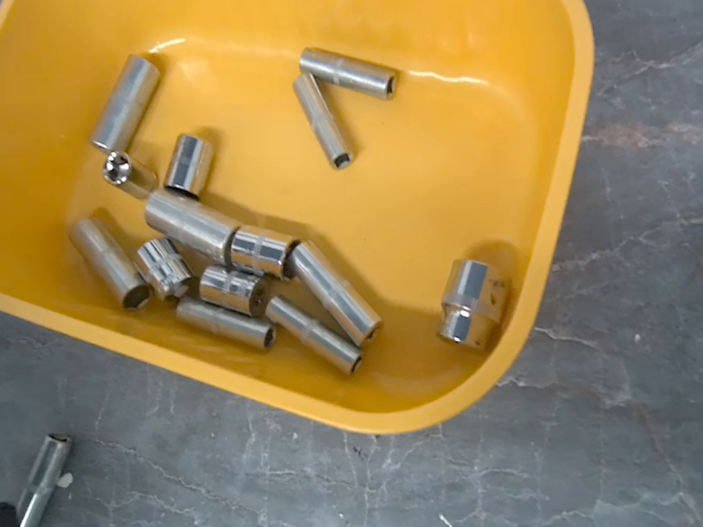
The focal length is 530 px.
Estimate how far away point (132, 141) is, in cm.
27.7
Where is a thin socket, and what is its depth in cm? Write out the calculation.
Pixel: (134, 88)
Edges: (104, 151), (147, 61)
Apparent span = √((147 − 104)² + (151 − 61)²) = 100 px
Actual span ≈ 4.8 cm
Depth = focal length × actual span ÷ apparent span = 530 × 4.8 ÷ 100 = 25.4 cm
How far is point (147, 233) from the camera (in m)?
0.264
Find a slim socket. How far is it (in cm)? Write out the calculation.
Pixel: (335, 293)
Edges: (293, 249), (373, 335)
Apparent span = √((373 − 293)² + (335 − 249)²) = 117 px
Actual span ≈ 4.9 cm
Depth = focal length × actual span ÷ apparent span = 530 × 4.9 ÷ 117 = 22.2 cm
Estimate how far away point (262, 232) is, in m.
0.230
